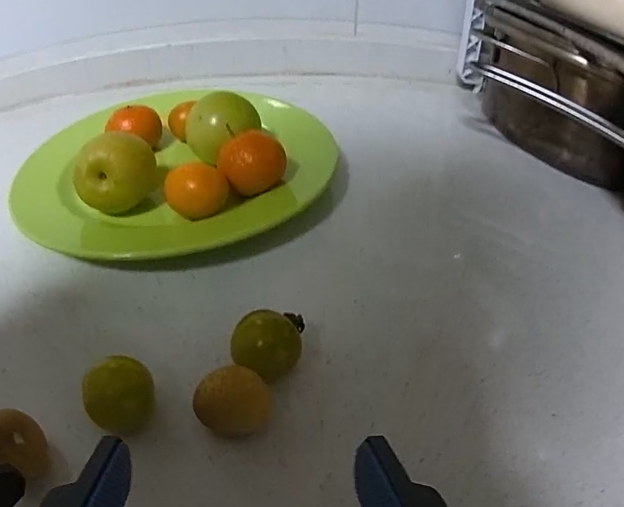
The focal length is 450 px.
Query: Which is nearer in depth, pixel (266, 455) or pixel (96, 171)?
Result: Pixel (266, 455).
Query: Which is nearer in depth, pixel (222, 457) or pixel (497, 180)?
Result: Pixel (222, 457).
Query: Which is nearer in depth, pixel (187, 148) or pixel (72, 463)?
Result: Pixel (72, 463).
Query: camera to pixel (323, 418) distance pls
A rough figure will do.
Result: 0.17 m.
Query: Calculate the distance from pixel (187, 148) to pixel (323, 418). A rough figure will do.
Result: 0.23 m.
